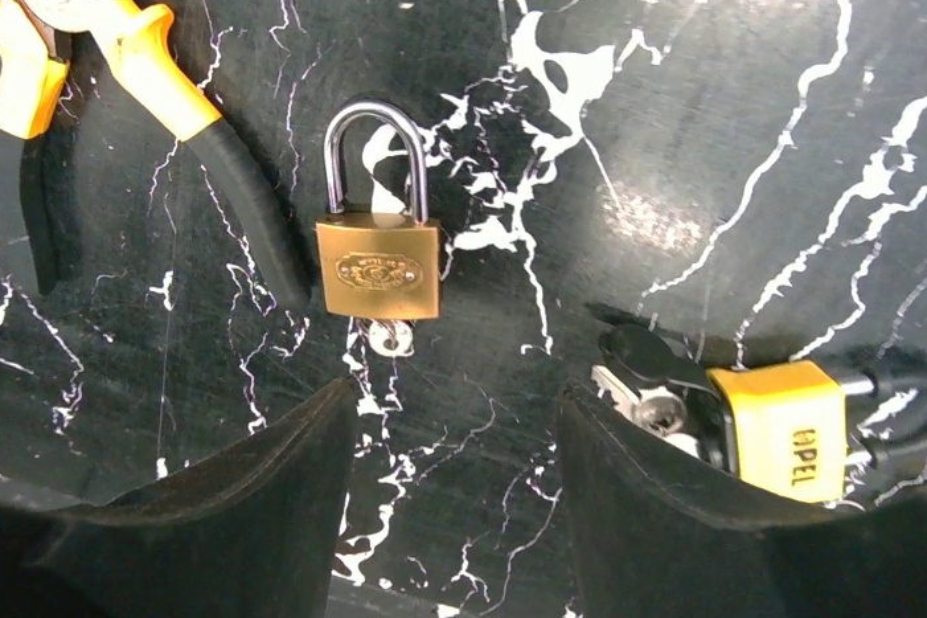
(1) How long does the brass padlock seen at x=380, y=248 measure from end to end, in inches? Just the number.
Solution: 2.5
